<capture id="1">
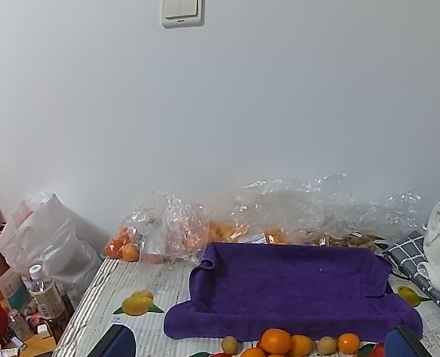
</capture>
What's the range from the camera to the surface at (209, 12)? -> 58.4 centimetres.
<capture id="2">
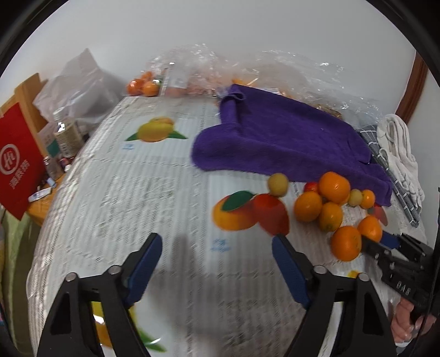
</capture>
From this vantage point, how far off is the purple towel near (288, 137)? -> 25.9 centimetres.
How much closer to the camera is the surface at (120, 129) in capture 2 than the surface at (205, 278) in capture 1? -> 26.6 centimetres.
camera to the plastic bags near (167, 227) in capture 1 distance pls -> 59.1 centimetres.
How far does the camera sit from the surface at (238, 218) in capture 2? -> 16.2 centimetres.
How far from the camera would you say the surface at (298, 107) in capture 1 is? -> 62.6 centimetres.
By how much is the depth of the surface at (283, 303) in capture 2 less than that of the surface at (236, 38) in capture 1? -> 48.0 centimetres.
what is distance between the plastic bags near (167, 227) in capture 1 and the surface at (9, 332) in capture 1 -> 51.6 centimetres.
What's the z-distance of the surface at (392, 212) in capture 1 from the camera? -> 53.8 centimetres.
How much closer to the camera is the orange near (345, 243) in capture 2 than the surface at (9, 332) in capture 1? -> 42.2 centimetres.
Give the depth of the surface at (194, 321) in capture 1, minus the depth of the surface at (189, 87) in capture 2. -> 11.2 centimetres.
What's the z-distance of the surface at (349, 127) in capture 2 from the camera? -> 31.4 centimetres.
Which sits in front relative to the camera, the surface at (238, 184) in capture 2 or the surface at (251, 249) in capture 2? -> The surface at (251, 249) in capture 2.
